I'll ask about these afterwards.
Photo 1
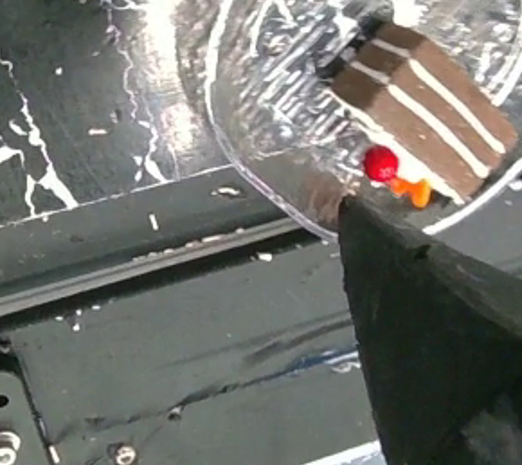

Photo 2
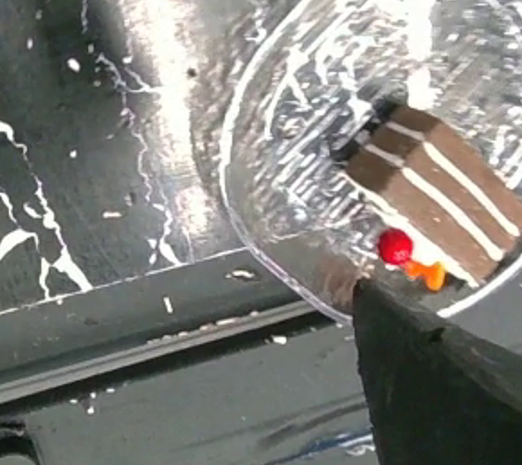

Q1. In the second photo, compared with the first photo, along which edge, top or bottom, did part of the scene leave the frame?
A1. bottom

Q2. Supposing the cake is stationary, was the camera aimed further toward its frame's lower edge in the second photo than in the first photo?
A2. no

